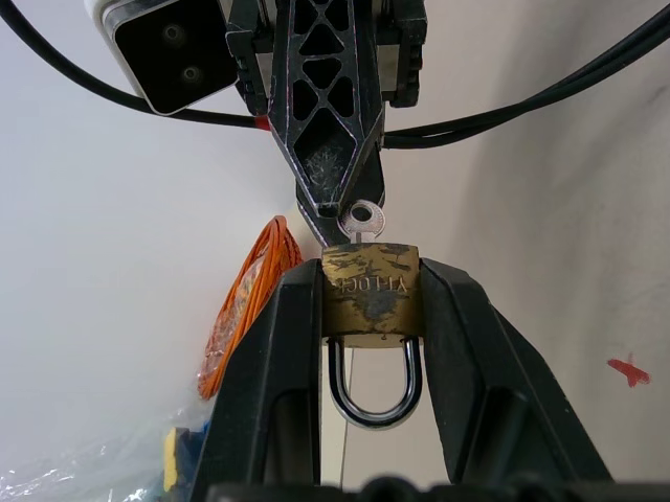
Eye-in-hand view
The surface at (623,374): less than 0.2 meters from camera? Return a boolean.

True

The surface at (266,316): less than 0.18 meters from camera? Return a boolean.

True

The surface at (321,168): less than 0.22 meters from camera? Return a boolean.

True

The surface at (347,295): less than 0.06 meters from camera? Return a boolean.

False

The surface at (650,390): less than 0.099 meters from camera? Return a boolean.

False

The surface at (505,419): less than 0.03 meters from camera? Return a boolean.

False

